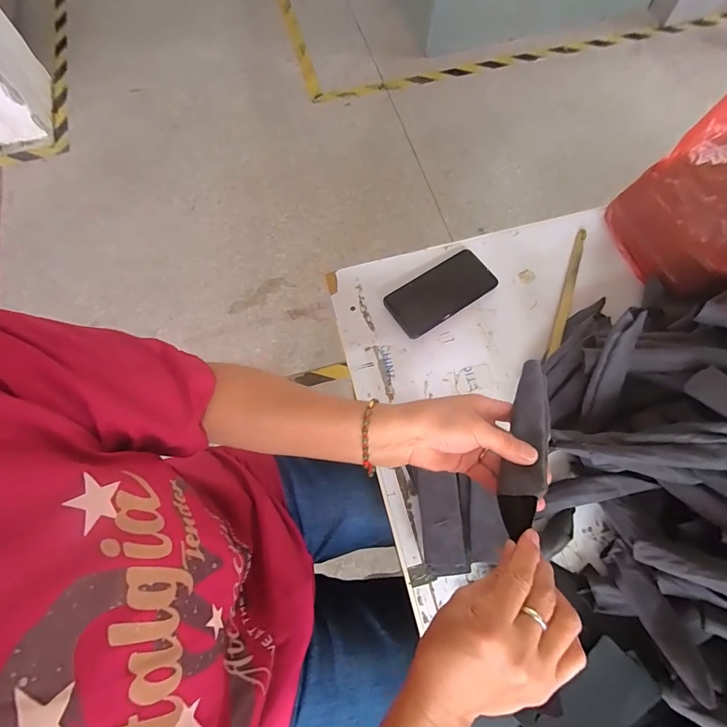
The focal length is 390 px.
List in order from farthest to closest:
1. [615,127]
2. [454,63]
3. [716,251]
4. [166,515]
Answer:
[454,63] → [615,127] → [716,251] → [166,515]

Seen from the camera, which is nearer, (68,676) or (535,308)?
(68,676)

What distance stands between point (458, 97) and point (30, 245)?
6.533 feet

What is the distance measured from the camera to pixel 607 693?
38.6 centimetres

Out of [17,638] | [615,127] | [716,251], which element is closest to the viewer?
[17,638]

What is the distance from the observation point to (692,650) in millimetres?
357

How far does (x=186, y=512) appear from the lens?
0.293 meters

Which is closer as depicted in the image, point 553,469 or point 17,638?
point 17,638

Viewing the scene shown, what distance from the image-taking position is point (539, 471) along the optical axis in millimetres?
336

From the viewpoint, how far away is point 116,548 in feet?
0.769

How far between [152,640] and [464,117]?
2.136 metres

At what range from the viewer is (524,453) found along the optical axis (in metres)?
0.341

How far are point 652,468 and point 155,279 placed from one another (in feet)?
5.324

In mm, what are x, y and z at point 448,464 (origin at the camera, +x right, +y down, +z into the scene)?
(79, 93, 356)

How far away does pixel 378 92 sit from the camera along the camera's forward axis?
1875mm

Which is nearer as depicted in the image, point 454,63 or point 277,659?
point 277,659

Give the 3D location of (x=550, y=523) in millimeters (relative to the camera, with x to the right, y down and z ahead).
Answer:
(226, 194, 464)

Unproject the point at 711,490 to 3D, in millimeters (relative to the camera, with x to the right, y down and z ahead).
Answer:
(348, 127, 382)

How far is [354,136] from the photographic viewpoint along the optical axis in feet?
5.987

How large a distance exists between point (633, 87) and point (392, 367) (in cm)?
219.1

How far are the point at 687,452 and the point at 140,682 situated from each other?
48.1 cm

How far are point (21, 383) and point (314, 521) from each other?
1.242 feet

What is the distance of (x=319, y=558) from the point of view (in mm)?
566
